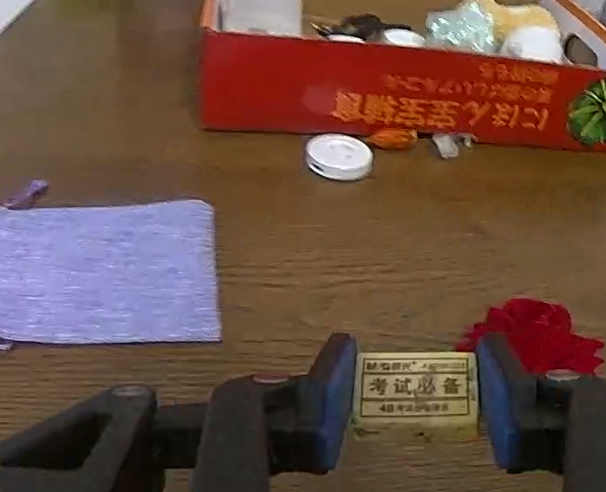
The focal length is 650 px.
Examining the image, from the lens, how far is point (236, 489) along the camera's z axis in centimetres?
7.4

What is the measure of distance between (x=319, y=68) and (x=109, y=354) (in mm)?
222

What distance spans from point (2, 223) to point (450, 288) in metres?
0.24

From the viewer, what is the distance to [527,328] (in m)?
0.26

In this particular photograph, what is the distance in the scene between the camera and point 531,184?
411mm

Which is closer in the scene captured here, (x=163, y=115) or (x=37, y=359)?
(x=37, y=359)

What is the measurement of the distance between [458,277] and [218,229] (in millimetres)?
130

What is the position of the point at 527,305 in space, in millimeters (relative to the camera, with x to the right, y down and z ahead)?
(98, 27, 274)

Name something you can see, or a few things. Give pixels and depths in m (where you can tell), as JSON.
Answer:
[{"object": "red fabric rose", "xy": [537, 334], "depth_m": 0.262}, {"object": "small tan eraser", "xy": [418, 397]}, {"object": "red cardboard box", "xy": [425, 100], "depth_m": 0.417}, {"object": "purple pouch", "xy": [74, 274], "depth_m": 0.301}]

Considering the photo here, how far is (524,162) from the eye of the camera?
43.3cm

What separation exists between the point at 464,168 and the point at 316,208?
11.3 centimetres

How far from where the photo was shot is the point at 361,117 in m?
0.42

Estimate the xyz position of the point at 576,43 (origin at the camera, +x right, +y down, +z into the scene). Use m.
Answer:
(0.246, -0.184, 0.531)

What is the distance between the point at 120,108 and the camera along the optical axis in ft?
1.46

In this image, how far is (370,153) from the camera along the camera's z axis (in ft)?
1.33

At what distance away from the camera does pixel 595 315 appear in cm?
31.4

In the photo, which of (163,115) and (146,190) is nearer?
(146,190)

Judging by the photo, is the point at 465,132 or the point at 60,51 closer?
the point at 465,132
